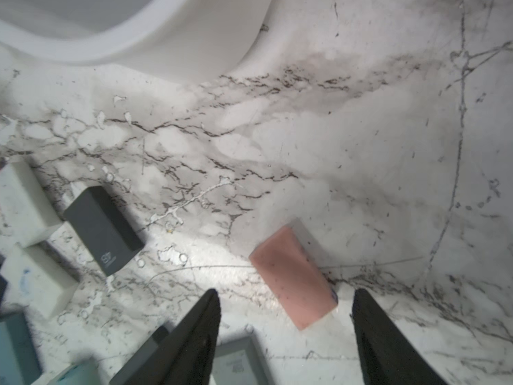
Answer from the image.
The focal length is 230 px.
The z-distance from the camera to the pale grey eraser near (26, 208) is 0.140 meters.
Along its longest axis, the dark eraser near (113, 243) measures 0.046 meters.
The dark eraser near (113, 243) sits 0.131 meters from the camera.
